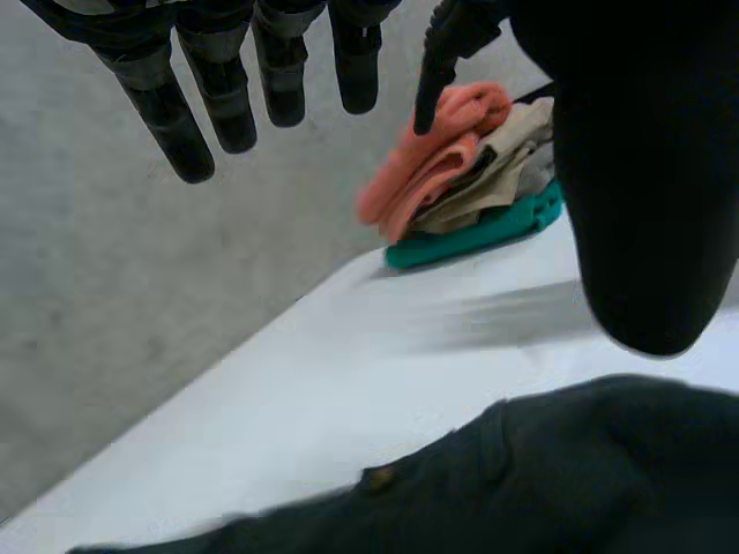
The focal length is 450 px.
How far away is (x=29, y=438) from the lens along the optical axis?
0.501 meters

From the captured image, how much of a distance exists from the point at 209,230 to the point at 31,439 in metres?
0.345

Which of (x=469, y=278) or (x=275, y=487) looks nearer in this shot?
(x=275, y=487)

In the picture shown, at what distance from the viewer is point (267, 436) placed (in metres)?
0.374

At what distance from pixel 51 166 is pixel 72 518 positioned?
403 mm

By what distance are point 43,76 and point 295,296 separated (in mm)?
458

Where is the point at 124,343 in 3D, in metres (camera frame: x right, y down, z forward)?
(-0.320, 0.081, 0.585)

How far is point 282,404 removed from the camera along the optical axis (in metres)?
0.421

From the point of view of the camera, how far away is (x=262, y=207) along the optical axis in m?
0.770

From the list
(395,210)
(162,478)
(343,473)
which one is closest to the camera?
(343,473)

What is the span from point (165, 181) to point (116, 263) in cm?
14.1

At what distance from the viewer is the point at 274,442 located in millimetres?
360

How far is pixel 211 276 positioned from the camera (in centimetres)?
68.6

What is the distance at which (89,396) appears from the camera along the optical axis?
1.797ft

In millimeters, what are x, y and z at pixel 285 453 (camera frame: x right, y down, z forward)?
(-63, 128, 336)

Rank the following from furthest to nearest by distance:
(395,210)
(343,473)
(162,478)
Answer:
1. (395,210)
2. (162,478)
3. (343,473)

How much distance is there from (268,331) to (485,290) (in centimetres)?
38.2

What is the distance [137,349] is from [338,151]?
1.767 feet

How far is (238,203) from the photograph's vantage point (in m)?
0.735

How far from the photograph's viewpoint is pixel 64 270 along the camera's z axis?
548 mm

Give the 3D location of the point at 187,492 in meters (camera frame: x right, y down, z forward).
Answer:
(-0.144, 0.166, 0.354)

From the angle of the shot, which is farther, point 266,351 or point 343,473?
point 266,351
